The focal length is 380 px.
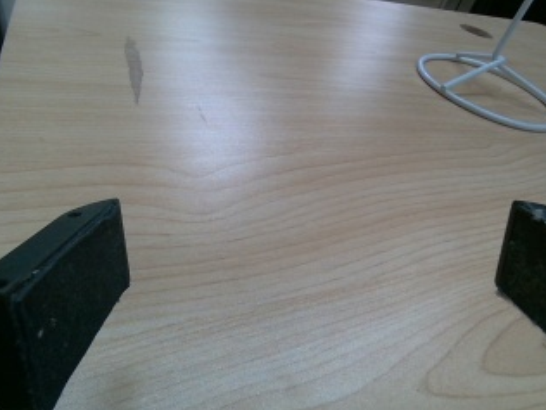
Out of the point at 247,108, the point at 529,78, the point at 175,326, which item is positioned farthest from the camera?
the point at 529,78

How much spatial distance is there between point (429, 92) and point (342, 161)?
0.506 feet

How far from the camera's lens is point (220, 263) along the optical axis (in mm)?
147

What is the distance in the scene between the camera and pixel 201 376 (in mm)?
115

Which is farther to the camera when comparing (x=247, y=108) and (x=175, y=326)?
(x=247, y=108)

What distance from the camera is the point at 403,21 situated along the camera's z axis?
45.9 centimetres

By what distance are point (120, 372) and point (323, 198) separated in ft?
0.388

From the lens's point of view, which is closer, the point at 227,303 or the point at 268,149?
the point at 227,303

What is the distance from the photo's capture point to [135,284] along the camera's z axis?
0.132m

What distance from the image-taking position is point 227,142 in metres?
0.204

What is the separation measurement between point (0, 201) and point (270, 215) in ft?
0.357

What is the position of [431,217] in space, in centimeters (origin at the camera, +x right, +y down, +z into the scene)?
(8.3, 0.6, 19.6)

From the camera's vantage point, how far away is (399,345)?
0.451 ft

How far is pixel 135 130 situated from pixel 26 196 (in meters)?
0.064

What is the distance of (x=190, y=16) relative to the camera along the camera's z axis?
324mm

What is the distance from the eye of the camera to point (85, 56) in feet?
0.779

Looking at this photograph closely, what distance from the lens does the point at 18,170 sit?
0.518 feet

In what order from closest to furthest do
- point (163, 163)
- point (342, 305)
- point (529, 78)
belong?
point (342, 305) → point (163, 163) → point (529, 78)

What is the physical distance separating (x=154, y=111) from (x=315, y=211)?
0.108m

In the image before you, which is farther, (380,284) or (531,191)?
(531,191)

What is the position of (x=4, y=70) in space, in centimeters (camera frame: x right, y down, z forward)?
(-15.1, -7.6, 20.7)

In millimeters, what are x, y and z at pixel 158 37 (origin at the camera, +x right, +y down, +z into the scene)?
(-87, -126, 280)
